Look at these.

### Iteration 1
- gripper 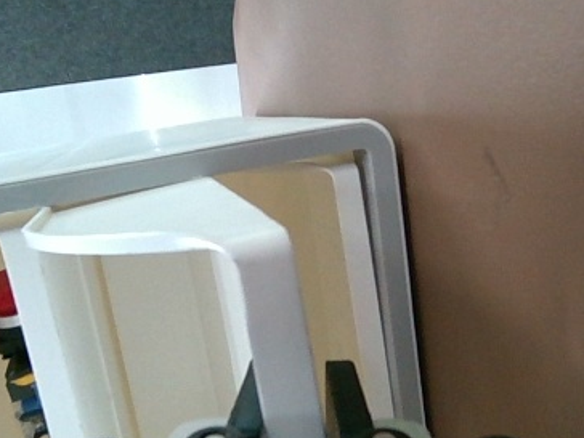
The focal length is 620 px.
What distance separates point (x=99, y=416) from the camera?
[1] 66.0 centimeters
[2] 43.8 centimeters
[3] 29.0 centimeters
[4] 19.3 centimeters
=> [3] 29.0 centimeters

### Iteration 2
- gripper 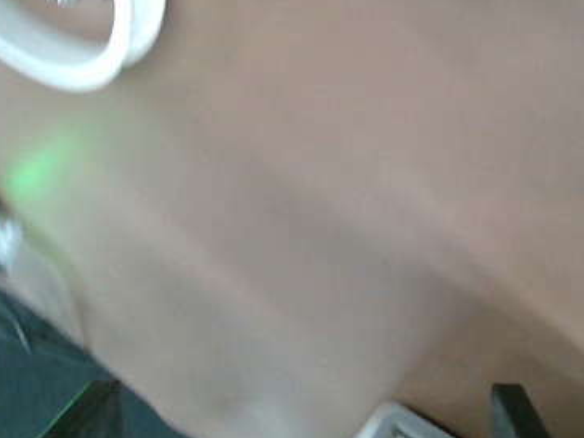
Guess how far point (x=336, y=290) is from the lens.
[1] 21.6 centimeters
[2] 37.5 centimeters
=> [2] 37.5 centimeters
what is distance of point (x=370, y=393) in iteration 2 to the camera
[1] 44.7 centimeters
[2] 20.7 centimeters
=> [1] 44.7 centimeters
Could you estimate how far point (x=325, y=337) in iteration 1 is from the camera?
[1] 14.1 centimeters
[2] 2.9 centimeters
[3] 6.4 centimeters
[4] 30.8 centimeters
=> [4] 30.8 centimeters
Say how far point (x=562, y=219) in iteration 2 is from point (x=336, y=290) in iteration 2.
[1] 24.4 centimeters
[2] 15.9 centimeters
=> [2] 15.9 centimeters
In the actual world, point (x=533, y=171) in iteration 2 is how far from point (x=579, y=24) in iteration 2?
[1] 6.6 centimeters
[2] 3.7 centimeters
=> [1] 6.6 centimeters
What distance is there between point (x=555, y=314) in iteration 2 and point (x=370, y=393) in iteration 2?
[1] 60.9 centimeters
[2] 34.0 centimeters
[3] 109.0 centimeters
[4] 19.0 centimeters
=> [4] 19.0 centimeters
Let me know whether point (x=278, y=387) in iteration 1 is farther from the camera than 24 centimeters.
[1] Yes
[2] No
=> [2] No
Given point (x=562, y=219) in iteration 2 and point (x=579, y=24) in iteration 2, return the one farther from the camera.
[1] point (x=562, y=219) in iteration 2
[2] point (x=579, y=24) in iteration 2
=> [1] point (x=562, y=219) in iteration 2
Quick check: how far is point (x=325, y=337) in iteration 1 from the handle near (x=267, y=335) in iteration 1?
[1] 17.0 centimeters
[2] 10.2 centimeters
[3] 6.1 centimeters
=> [1] 17.0 centimeters
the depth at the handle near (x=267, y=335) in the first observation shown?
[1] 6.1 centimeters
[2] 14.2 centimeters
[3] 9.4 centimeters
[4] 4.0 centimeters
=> [2] 14.2 centimeters
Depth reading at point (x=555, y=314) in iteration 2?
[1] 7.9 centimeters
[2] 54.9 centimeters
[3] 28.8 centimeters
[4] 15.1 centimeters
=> [3] 28.8 centimeters
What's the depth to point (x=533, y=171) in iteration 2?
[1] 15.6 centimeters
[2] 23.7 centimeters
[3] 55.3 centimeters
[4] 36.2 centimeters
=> [2] 23.7 centimeters
